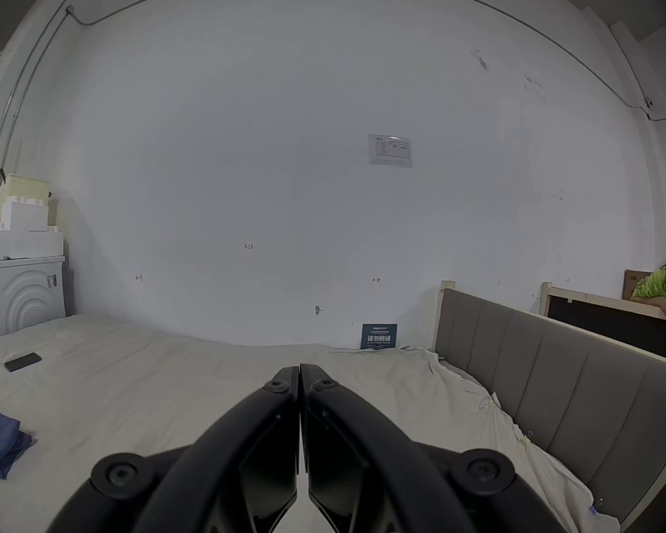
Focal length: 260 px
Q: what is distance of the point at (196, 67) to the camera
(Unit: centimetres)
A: 105.6 cm
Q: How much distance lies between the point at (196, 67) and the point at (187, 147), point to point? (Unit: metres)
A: 0.559 m
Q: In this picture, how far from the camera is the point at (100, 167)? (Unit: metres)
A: 1.051 m
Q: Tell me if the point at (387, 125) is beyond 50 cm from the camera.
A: yes
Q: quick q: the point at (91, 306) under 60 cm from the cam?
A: no
